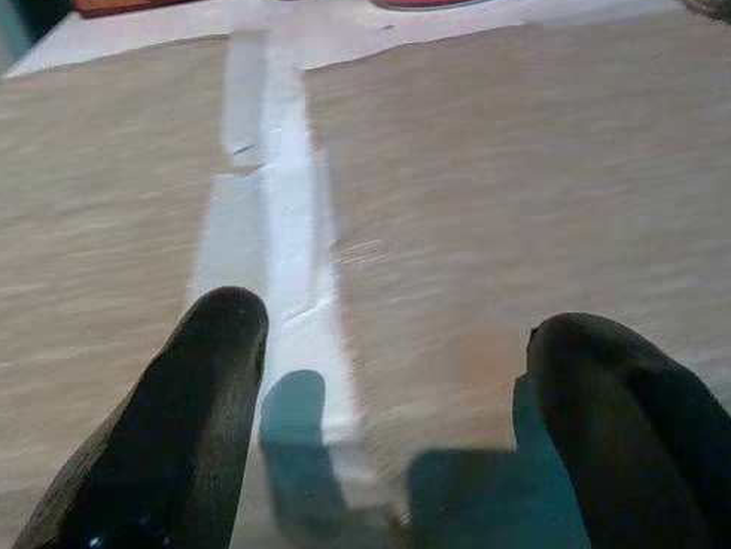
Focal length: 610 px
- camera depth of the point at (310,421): 0.130 meters
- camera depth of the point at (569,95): 0.235 meters
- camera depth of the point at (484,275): 0.159 meters
